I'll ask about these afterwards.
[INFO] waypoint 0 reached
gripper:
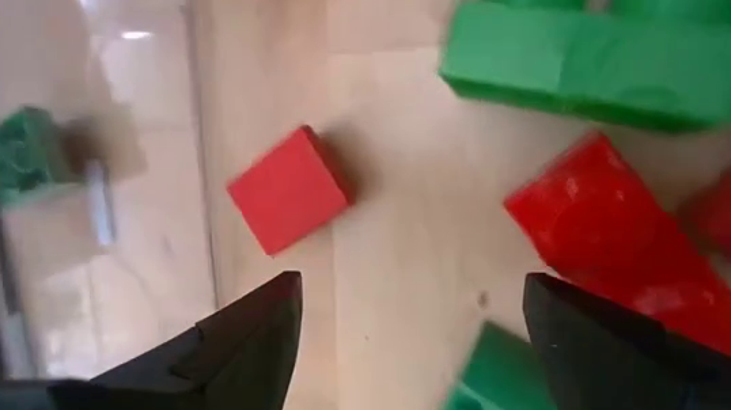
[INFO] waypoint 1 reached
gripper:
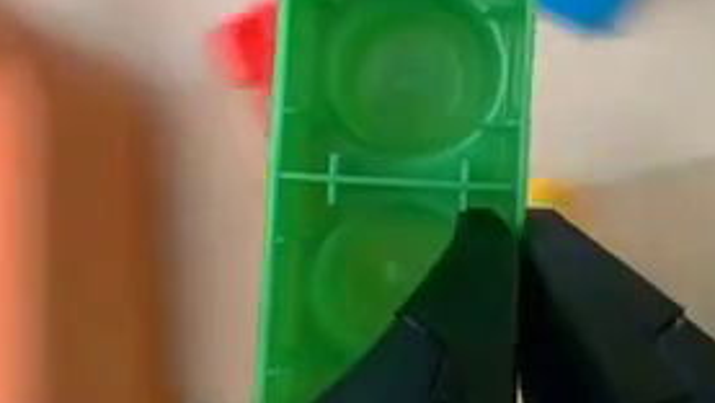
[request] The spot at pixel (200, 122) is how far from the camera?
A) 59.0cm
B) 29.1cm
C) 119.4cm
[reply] B) 29.1cm
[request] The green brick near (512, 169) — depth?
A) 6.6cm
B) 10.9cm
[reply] B) 10.9cm
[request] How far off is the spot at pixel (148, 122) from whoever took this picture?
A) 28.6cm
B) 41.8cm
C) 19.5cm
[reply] A) 28.6cm
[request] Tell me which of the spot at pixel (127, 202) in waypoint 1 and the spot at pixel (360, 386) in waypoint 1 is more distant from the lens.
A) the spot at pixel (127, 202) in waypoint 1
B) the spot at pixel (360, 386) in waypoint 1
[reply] A) the spot at pixel (127, 202) in waypoint 1
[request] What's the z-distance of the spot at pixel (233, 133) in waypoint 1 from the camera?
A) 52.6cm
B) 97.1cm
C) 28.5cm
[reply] C) 28.5cm
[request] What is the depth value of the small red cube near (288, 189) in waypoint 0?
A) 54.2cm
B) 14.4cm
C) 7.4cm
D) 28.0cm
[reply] B) 14.4cm
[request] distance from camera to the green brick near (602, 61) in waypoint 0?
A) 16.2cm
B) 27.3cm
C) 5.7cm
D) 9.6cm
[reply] D) 9.6cm
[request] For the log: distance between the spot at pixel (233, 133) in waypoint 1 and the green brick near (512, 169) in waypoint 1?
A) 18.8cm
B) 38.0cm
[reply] A) 18.8cm
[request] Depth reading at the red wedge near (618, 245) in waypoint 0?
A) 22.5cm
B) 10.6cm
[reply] B) 10.6cm
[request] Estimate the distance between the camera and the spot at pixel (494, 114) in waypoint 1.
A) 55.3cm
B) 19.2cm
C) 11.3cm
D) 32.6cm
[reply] C) 11.3cm
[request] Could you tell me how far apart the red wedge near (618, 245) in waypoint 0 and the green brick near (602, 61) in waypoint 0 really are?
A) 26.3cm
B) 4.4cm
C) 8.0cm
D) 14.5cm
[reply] B) 4.4cm
